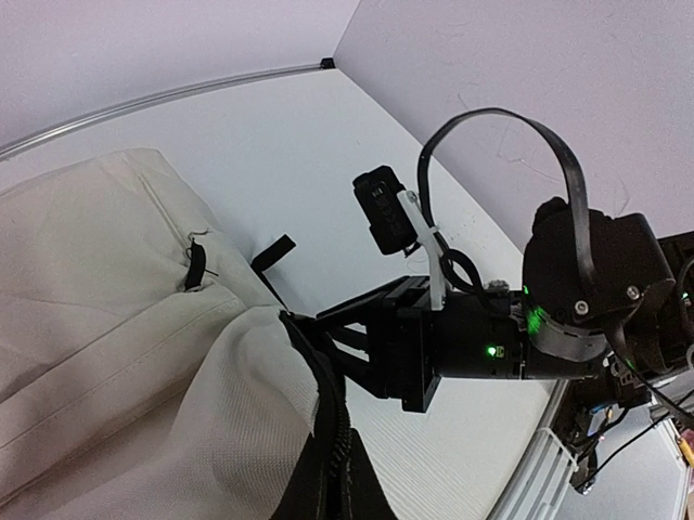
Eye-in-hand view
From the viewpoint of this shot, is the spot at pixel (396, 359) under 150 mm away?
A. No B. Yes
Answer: A
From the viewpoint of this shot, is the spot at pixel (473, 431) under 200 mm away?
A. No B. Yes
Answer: A
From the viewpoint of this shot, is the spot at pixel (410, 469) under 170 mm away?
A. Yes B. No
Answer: B
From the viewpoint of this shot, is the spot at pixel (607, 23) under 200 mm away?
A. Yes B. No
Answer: B
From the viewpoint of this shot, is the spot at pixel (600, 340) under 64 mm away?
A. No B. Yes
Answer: A
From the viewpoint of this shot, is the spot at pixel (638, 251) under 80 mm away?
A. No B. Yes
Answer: A
